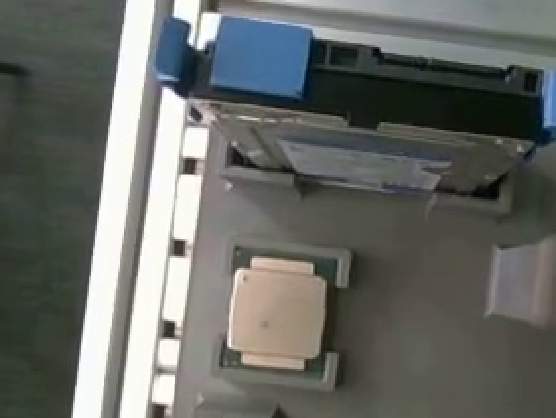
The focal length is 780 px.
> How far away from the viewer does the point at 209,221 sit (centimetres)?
Estimated at 37.7 cm.
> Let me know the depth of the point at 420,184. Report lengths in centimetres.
31.8 cm.
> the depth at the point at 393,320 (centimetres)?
The camera is 36.1 cm from the point at 393,320.
